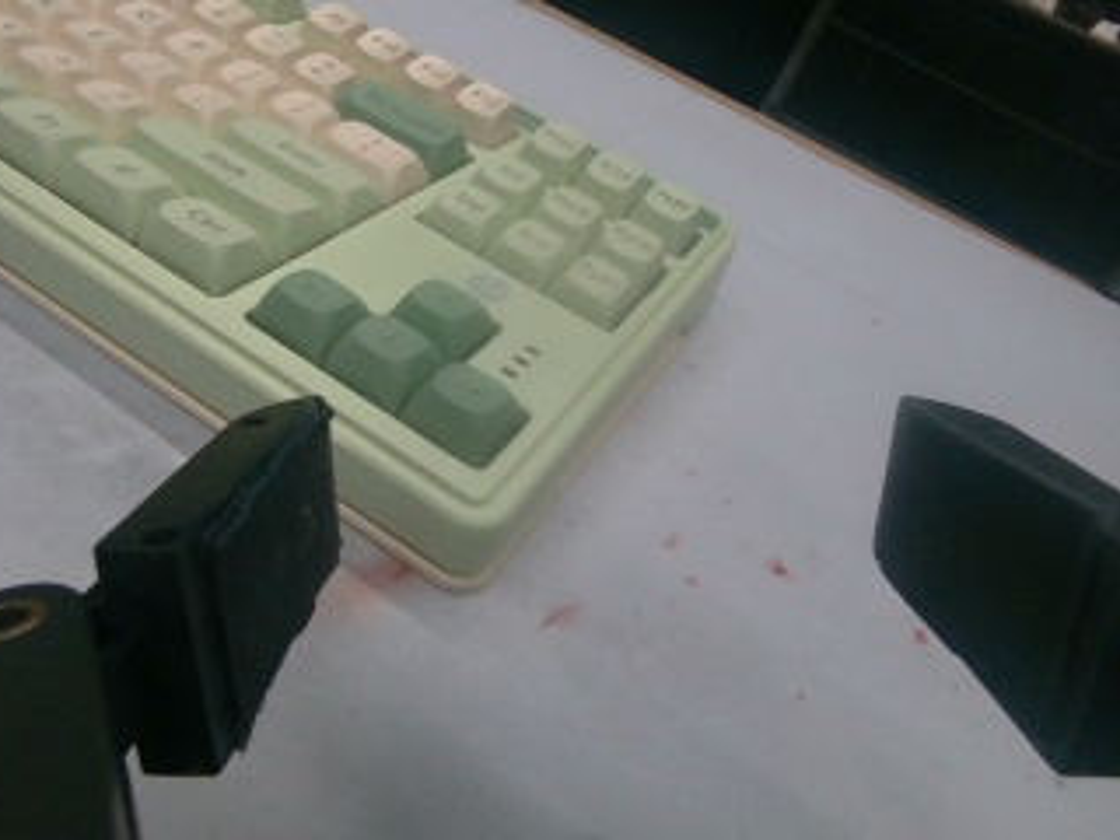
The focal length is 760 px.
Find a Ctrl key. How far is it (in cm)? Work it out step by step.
Pixel: (197, 236)
Opposite edges: (186, 279), (228, 215)
Size in pixels = √((228 - 186)² + (279 - 215)²) = 77 px
Real size ≈ 1.6 cm
Depth = focal length × real size / size in pixels = 760 × 1.6 / 77 = 15.8 cm
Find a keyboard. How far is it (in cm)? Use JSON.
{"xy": [288, 204], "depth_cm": 16.6}
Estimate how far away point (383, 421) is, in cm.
14.1
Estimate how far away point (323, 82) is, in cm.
20.9
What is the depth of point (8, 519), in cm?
12.7
